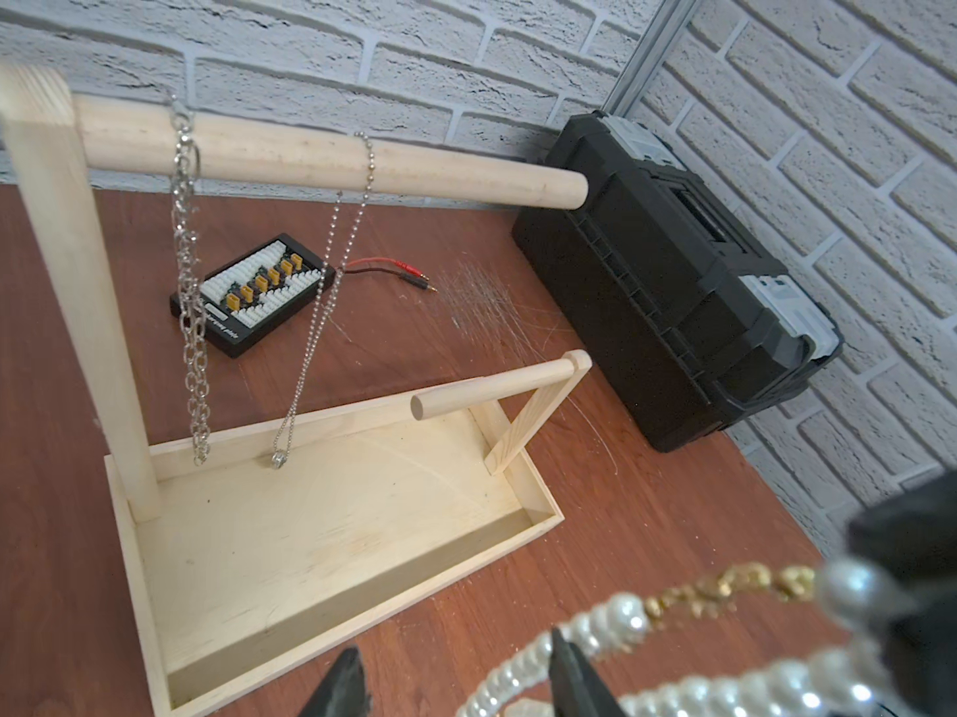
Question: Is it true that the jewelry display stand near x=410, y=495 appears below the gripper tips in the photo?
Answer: no

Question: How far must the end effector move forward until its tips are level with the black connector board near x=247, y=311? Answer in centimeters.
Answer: 32.4 cm

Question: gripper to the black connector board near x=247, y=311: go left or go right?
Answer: left

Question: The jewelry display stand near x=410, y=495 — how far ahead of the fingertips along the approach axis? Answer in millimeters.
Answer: 243 mm

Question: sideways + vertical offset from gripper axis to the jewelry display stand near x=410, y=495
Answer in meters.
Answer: left: 0.046 m and down: 0.145 m

